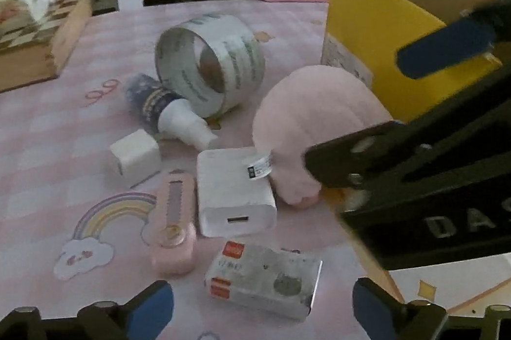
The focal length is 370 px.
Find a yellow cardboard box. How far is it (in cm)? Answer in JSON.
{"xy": [376, 13], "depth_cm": 24.4}
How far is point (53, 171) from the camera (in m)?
0.248
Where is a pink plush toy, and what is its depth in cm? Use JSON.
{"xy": [319, 104], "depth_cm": 19.1}
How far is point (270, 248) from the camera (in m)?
0.213
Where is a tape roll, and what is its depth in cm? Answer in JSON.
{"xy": [230, 38], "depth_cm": 24.9}
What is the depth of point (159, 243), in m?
0.191
